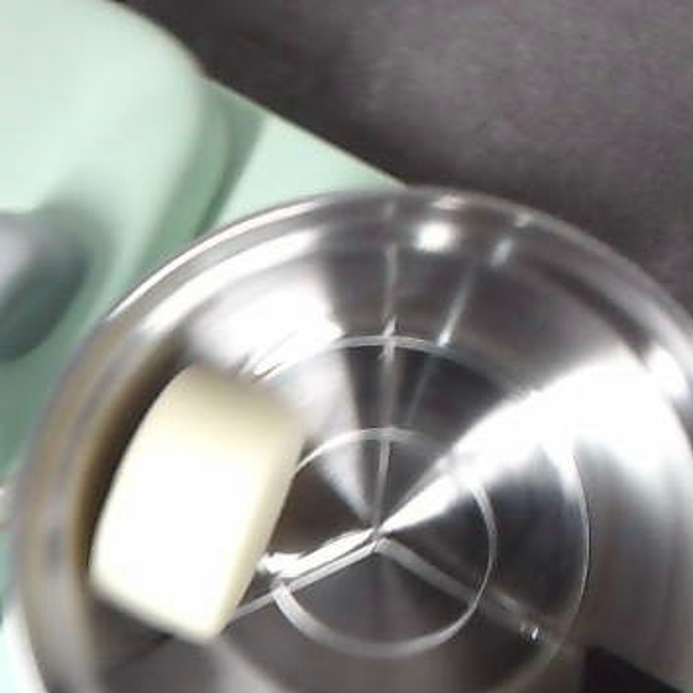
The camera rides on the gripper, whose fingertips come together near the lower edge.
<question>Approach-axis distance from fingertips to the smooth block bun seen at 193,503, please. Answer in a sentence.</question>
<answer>Projected onto the approach axis, the distance from the fingertips to the smooth block bun seen at 193,503 comes to 70 mm.</answer>
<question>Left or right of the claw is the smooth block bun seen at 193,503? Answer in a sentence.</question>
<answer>Relative to the gripper, the smooth block bun seen at 193,503 is on the left.</answer>
